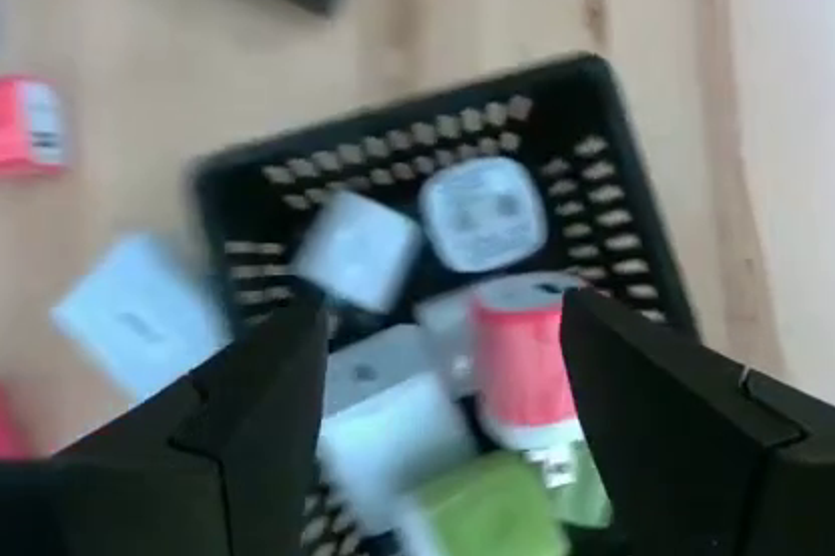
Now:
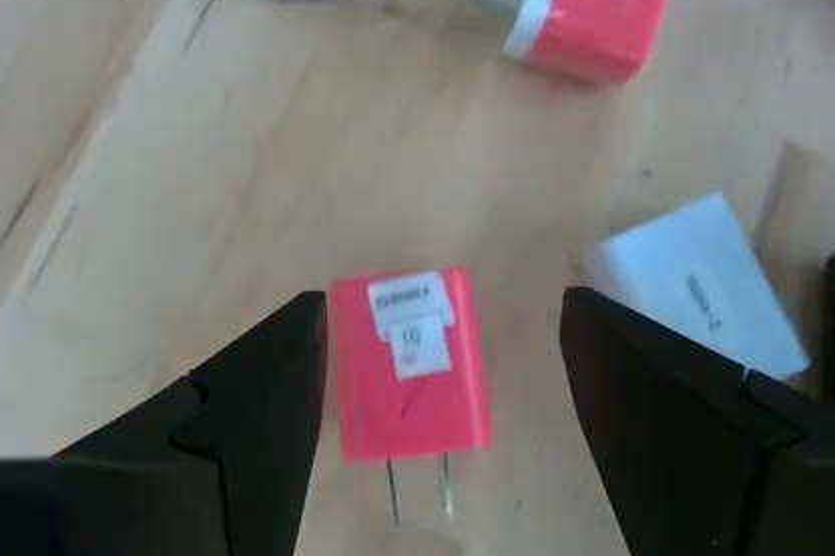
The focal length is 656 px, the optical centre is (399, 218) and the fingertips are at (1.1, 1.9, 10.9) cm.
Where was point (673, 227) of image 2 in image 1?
[102, 280]
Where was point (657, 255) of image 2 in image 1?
[96, 307]
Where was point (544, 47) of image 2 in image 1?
out of view
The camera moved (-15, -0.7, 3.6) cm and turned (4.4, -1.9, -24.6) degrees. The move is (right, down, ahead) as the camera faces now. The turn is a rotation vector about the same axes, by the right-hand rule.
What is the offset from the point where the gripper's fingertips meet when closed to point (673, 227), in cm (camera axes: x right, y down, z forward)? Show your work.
Match in image 1: (102, 280)
Lens distortion: small
With the camera's turn undone = (102, 280) rotated by (-4.4, 1.9, 24.6) degrees = (117, 205)
Shift in x = 117 - 673 = -556 px
Pixels from centre = 117 - 399 = -282 px
Depth = (focal length · move right - pixels from centre · move ahead) / shift = (656 · (-15) - (-282) · 3.6) / (-556) = (-9840 - (-1015.2)) / (-556) = -8824.8 / (-556) = 15.9 cm
Right of the camera = (x - centre x) · depth / focal length = (673 - 399) · 15.9 / 656 = 6.6 cm
Down from the camera = (y - centre y) · depth / focal length = (227 - 218) · 15.9 / 656 = 0.2 cm
Offset = (right, down, depth) - fingertips = (6.6, 0.2, 15.9) - (1.1, 1.9, 10.9) = (5.5, -1.7, 5.0) cm
Is that point where the fingertips would close? no
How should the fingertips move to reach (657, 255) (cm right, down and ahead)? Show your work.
Match in image 1: (96, 307)
Lens distortion: small
With the camera's turn undone = (96, 307) rotated by (-4.4, 1.9, 24.6) degrees = (100, 226)
Shift in x = 100 - 657 = -557 px
Pixels from centre = 100 - 399 = -299 px
Depth = (focal length · move right - pixels from centre · move ahead) / shift = (656 · (-15) - (-299) · 3.6) / (-557) = (-9840 - (-1076.4)) / (-557) = -8763.6 / (-557) = 15.7 cm
Right of the camera = (x - centre x) · depth / focal length = (657 - 399) · 15.7 / 656 = 6.2 cm
Down from the camera = (y - centre y) · depth / focal length = (255 - 218) · 15.7 / 656 = 0.9 cm
Offset = (right, down, depth) - fingertips = (6.2, 0.9, 15.7) - (1.1, 1.9, 10.9) = (5.1, -1.0, 4.8) cm
Is that point where the fingertips would close? no
